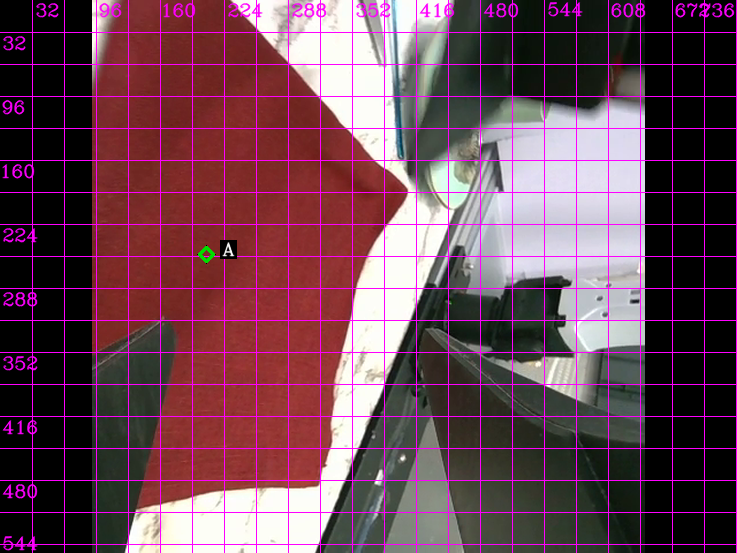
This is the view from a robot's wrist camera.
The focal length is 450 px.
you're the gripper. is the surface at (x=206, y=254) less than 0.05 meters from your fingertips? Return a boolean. false
